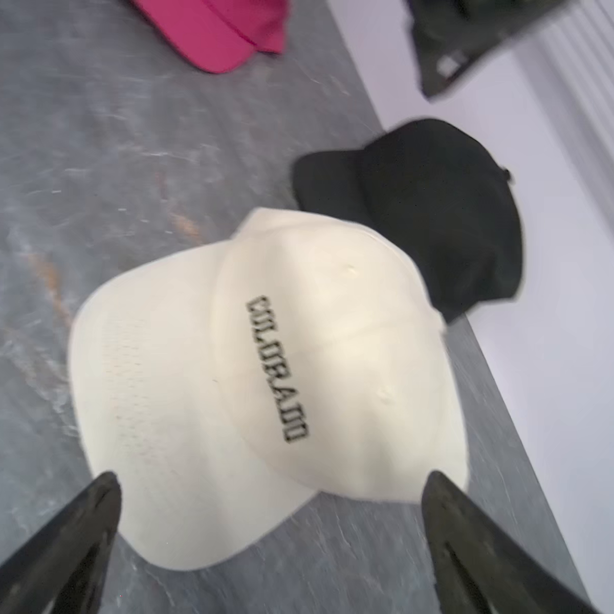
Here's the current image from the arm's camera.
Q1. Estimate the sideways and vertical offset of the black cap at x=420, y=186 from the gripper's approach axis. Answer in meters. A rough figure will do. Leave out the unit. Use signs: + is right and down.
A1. [0.14, -0.03]

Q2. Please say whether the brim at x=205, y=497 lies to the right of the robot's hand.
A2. No.

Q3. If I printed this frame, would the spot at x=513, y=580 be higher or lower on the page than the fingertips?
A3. Lower.

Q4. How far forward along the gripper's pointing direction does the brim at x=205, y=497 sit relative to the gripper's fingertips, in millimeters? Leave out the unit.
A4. 71

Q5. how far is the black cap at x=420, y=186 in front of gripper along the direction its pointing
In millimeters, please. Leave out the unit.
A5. 269

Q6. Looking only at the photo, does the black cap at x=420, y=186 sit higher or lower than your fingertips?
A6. Higher.

